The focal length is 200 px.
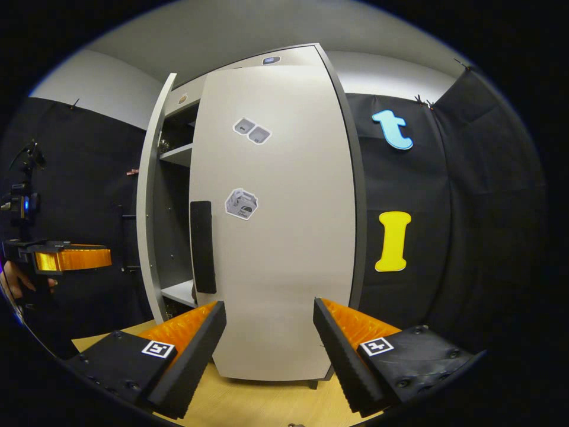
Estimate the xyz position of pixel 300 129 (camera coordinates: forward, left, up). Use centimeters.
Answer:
(23.8, -2.5, 13.1)

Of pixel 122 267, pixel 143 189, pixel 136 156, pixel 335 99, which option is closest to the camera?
pixel 335 99

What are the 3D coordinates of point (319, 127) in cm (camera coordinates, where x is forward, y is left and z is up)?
(23.3, -5.0, 13.3)

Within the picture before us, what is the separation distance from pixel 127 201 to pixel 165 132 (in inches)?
34.07

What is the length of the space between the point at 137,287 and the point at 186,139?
1.133 meters

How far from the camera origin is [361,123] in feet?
2.658

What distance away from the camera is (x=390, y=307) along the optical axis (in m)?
0.749

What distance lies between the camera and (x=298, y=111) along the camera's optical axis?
0.238m

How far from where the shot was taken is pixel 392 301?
752mm

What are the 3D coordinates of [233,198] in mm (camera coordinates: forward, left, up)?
(254, 70, 24)

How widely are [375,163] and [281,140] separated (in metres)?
0.720

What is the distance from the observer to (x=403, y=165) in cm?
74.8

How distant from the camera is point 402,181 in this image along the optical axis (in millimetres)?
756

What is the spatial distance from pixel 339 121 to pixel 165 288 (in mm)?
619

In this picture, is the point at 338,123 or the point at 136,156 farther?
the point at 136,156

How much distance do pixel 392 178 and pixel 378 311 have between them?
74.8 cm

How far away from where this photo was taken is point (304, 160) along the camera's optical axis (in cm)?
23.8

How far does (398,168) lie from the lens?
2.491 feet

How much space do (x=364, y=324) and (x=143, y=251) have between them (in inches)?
19.72

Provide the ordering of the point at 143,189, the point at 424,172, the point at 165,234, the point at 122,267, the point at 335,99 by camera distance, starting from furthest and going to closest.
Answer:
the point at 122,267 > the point at 424,172 > the point at 165,234 > the point at 143,189 > the point at 335,99

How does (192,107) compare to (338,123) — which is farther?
(192,107)

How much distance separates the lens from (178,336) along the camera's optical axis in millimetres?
73
